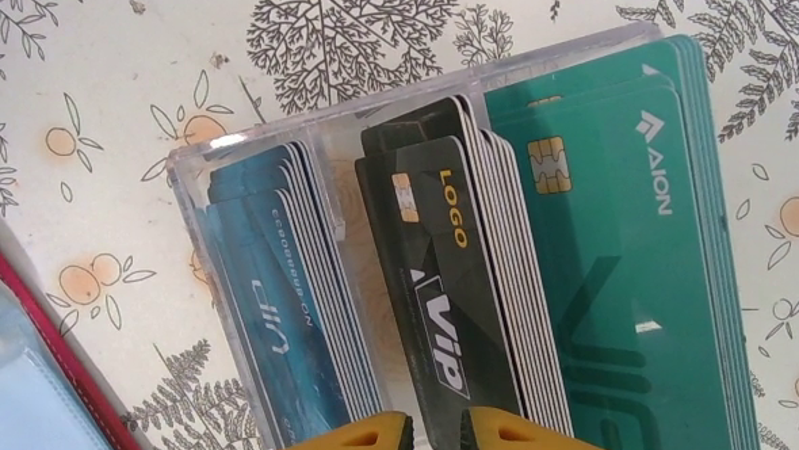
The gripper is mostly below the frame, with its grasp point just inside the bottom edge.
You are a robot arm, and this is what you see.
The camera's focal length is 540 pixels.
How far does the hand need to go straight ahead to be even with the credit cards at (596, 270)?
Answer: Around 2.4 cm forward.
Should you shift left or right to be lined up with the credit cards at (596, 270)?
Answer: Pretty sure it's right.
